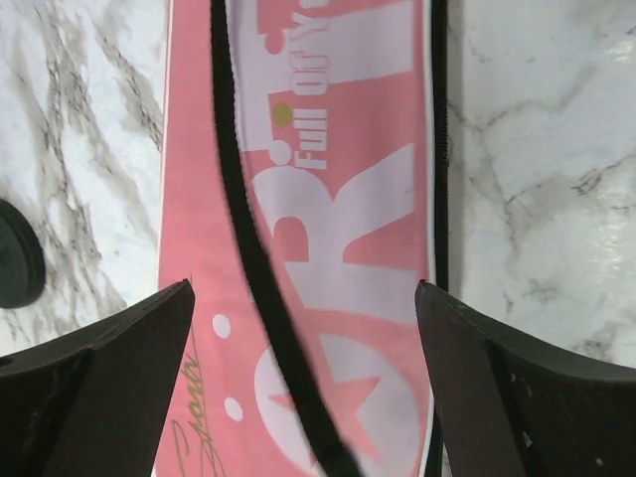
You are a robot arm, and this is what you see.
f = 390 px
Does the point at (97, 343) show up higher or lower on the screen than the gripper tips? lower
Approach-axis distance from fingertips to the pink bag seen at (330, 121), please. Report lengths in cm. 9.9
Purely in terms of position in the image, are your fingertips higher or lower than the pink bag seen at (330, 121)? lower
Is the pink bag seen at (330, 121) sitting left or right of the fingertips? right
